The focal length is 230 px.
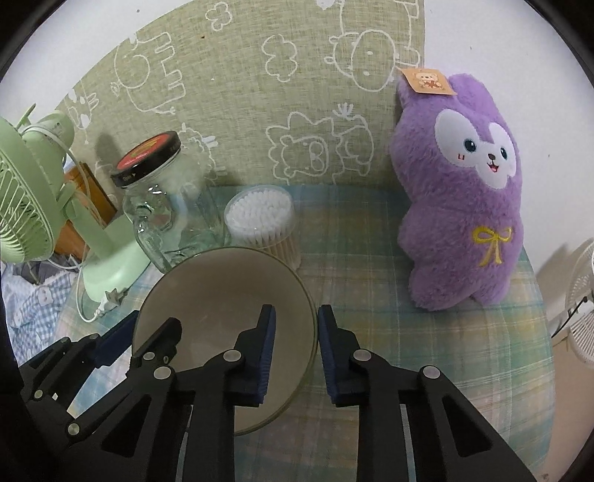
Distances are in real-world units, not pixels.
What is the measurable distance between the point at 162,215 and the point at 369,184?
0.23 meters

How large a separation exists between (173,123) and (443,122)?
0.30 m

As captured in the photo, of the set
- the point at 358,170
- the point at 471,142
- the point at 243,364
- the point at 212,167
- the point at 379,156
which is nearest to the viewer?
the point at 243,364

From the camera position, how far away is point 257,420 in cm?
8.8

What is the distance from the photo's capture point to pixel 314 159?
25.6 centimetres

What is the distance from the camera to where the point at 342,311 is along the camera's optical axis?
18.9cm

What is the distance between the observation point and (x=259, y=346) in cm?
8.4

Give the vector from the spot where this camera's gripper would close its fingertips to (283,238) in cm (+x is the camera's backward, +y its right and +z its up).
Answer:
(-4.7, -1.0, 4.8)

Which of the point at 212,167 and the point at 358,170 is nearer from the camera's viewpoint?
the point at 358,170

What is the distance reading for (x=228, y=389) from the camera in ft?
0.20

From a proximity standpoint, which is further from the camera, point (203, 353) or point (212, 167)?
point (212, 167)

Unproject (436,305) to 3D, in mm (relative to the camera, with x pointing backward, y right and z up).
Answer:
(-163, 118, -43)

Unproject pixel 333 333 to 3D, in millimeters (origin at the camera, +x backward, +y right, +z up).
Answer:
(-94, 16, -34)

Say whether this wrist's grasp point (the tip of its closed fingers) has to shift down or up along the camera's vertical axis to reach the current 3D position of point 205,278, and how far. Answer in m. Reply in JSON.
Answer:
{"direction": "up", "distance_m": 0.019}

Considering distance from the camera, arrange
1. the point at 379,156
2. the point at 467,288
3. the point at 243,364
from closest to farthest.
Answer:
the point at 243,364 < the point at 467,288 < the point at 379,156

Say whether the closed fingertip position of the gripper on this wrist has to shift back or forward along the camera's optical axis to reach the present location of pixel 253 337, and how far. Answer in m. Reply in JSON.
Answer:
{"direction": "back", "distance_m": 0.040}

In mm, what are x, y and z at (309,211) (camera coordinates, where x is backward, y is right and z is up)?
(-264, 17, 50)

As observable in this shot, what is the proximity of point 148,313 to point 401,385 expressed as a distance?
15.8cm

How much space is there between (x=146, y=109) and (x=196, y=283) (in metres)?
0.25

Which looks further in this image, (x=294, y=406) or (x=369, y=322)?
(x=369, y=322)

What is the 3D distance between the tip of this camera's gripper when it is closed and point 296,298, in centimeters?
1.1

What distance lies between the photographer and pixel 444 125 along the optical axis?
0.12 m

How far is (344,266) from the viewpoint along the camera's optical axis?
0.22 m

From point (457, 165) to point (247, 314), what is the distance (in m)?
0.18

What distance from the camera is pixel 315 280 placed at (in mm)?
211

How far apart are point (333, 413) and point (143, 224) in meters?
0.21

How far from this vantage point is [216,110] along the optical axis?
21.5 centimetres
